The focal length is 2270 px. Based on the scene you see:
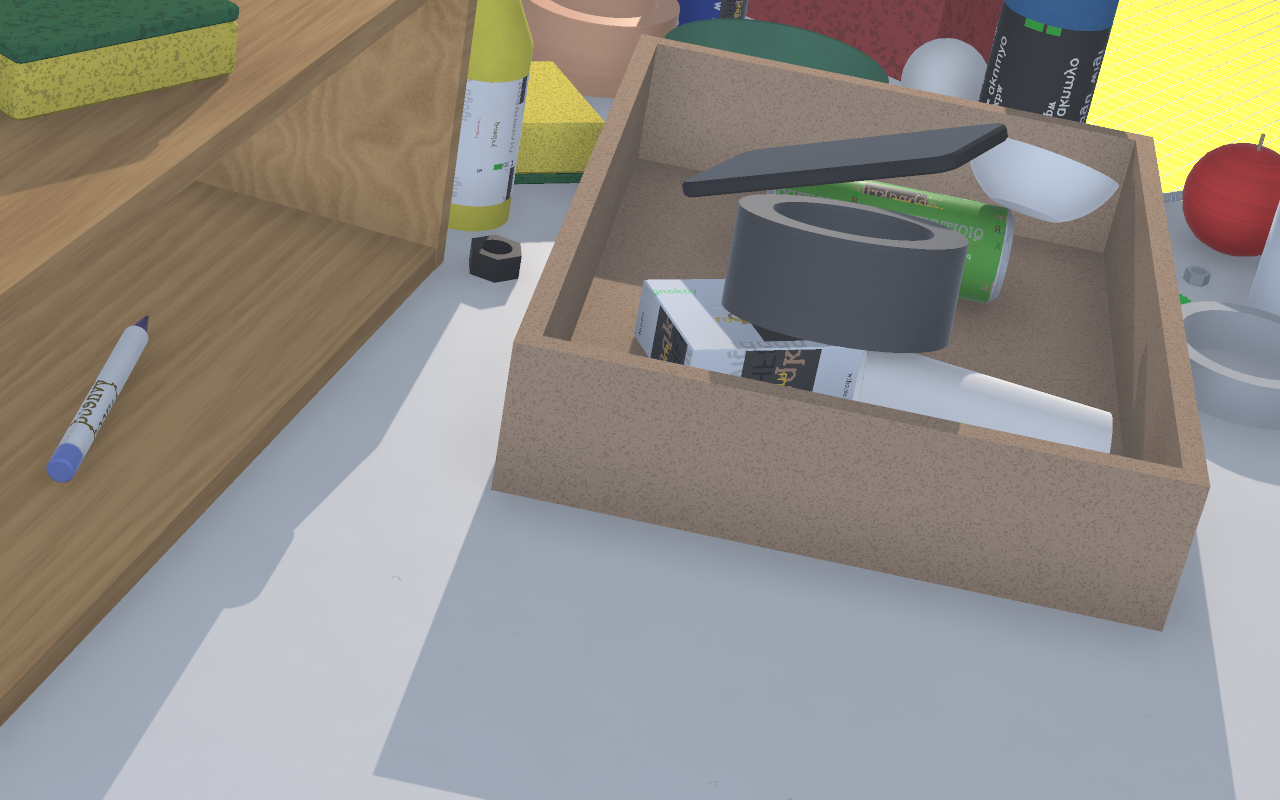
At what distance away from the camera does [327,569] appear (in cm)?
93.2

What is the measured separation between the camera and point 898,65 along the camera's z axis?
2.70 m

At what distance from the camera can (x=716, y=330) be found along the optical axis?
1.09m

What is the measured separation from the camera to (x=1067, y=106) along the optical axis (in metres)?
1.37

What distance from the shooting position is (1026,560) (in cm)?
98.4

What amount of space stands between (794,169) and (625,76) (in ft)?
0.48

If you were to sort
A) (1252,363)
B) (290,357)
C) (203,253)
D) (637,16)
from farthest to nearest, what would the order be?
(637,16) > (1252,363) > (203,253) > (290,357)

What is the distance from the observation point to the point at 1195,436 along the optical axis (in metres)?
0.99

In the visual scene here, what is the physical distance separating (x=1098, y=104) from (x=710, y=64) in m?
2.27

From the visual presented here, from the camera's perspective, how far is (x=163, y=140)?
84.1 centimetres

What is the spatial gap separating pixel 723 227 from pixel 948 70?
243mm

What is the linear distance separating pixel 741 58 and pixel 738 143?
0.05 m

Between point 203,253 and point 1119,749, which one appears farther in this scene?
point 203,253

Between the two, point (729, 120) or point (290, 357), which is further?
point (729, 120)

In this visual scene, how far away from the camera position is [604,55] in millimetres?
1408

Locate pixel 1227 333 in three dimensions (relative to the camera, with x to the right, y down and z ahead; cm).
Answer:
(32.1, -3.6, 124.3)

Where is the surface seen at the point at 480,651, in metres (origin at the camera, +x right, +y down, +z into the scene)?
(-0.063, 0.099, 0.900)

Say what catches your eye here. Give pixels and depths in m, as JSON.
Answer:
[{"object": "nut", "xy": [1196, 276], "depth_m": 1.315}]
